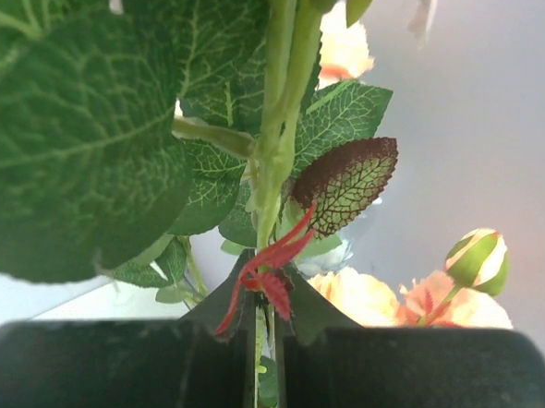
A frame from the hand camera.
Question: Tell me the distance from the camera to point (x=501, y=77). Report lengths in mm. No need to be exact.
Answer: 239 mm

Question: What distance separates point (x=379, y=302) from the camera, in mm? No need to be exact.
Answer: 214 mm

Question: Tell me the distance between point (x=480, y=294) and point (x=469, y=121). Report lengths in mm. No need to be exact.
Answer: 134 mm

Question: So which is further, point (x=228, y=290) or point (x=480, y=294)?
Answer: point (x=480, y=294)

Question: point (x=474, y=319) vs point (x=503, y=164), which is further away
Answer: point (x=503, y=164)

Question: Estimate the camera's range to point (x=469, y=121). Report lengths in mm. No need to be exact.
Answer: 256 mm

